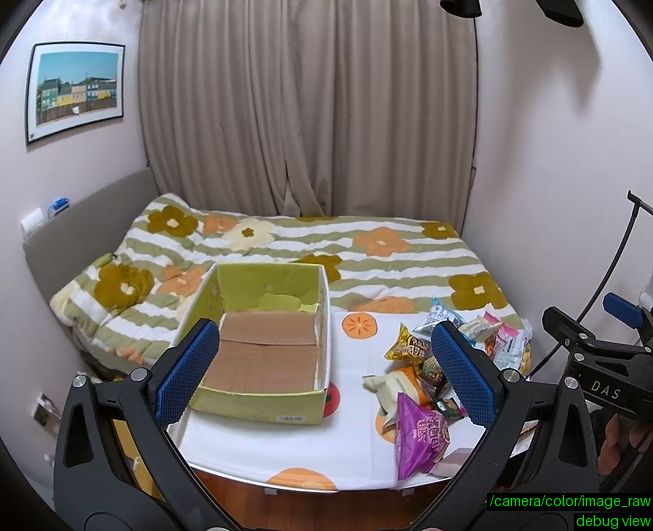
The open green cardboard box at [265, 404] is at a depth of 0.31 metres.
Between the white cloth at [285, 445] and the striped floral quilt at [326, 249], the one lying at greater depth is the striped floral quilt.
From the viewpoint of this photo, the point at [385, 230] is 1.39 metres away.
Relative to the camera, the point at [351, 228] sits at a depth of 1.40 metres.
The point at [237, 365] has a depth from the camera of 0.45 metres.
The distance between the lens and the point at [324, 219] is 1.48 metres.
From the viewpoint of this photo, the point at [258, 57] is 0.99 metres away.
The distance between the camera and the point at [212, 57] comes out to 0.97 metres.
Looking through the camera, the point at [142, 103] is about 1.03 metres away.
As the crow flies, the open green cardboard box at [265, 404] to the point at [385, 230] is 1.21 metres.
